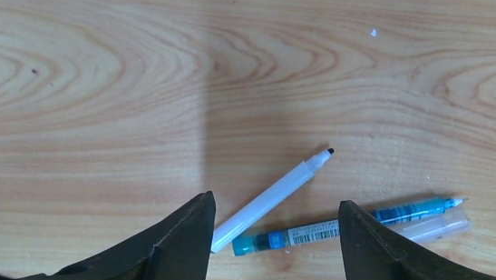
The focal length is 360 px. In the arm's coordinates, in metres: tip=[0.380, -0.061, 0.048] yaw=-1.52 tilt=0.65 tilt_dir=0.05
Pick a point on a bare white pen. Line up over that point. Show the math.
Bare white pen: pixel (306, 169)
Where the gripper would land: (275, 183)
Error right in the image ≈ 0.014 m
Error up in the image ≈ 0.007 m
Image right, in the arm's axes = (cos(yaw), sin(yaw)) = (cos(-1.52), sin(-1.52)) = (0.051, -0.999)
Image up, in the arm's axes = (-sin(yaw), cos(yaw)) = (0.999, 0.051)
Move = error right · image right + error up · image up = 0.014 · (0.051, -0.999) + 0.007 · (0.999, 0.051) = (0.008, -0.014) m
New position = tip + move = (0.380, -0.061) + (0.008, -0.014) = (0.388, -0.075) m
Length of the move = √(0.008² + (-0.014)²) = 0.016 m
Lined up already (within 0.02 m)? 0.016 < 0.02, so yes
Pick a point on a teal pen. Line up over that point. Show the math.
Teal pen: pixel (280, 239)
Where the gripper would land: (275, 183)
Error right in the image ≈ 0.003 m
Error up in the image ≈ -0.030 m
Image right, in the arm's axes = (cos(yaw), sin(yaw)) = (cos(-1.52), sin(-1.52)) = (0.051, -0.999)
Image up, in the arm's axes = (-sin(yaw), cos(yaw)) = (0.999, 0.051)
Move = error right · image right + error up · image up = 0.003 · (0.051, -0.999) + (-0.030) · (0.999, 0.051) = (-0.030, -0.005) m
New position = tip + move = (0.380, -0.061) + (-0.030, -0.005) = (0.350, -0.066) m
Length of the move = √((-0.030)² + (-0.005)²) = 0.030 m
Lined up already (within 0.02 m)? 0.030 ≥ 0.02, so no
